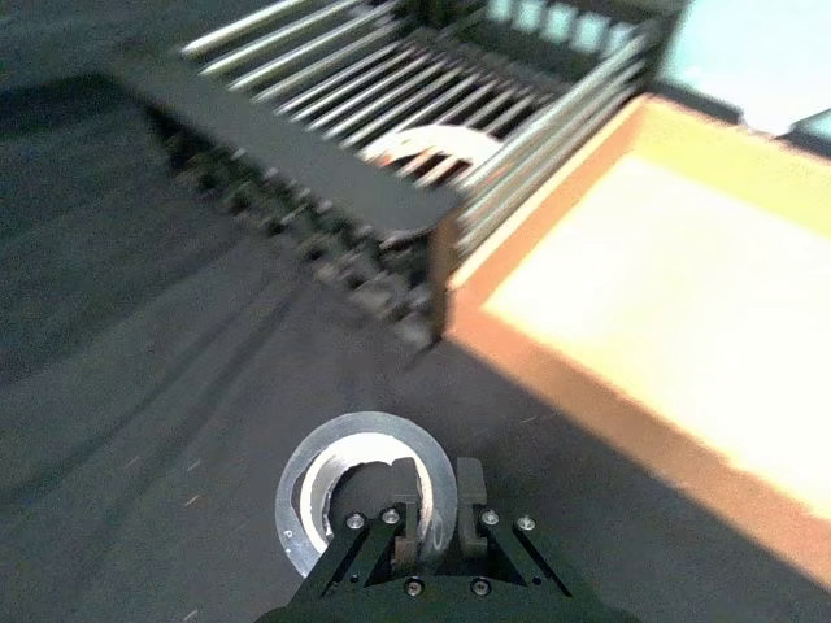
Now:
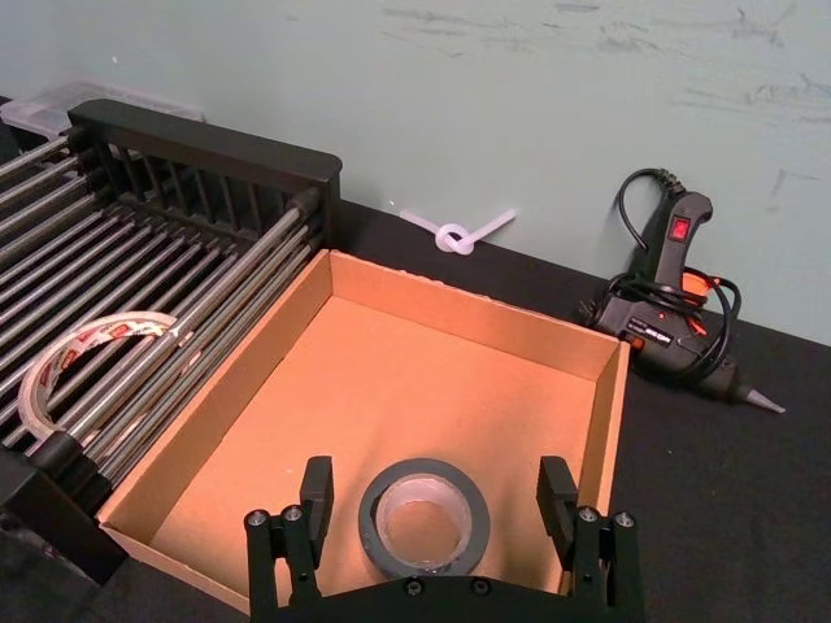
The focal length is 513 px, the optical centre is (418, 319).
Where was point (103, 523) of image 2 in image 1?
[458, 286]
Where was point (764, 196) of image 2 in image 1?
out of view
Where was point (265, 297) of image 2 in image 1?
[588, 129]
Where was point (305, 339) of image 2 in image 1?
[599, 188]
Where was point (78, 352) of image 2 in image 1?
[395, 155]
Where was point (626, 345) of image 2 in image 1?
out of view
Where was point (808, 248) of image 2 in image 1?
out of view
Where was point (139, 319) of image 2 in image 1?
[451, 137]
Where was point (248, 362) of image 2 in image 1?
[564, 189]
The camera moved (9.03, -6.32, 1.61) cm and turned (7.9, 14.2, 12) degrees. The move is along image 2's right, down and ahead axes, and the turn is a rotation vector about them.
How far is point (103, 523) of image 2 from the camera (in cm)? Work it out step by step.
Match in image 1: (458, 286)
Lens distortion: small
With the camera's turn undone = (458, 286) rotated by (-7.9, -14.2, -12) degrees = (330, 363)
Shift in x = 330 - 103 = 227 px
Pixels from centre = 330 - 418 = -88 px
Depth = (focal length * move right - pixels from centre * move ahead) / shift = (513 * 9.03 - (-88) * 1.61) / 227 = (4632.39 - (-141.68)) / 227 = 4774.07 / 227 = 21.0 cm
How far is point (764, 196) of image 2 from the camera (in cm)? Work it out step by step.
Match in image 1: out of view, so can't triangulate
Estimated depth: about 30.7 cm
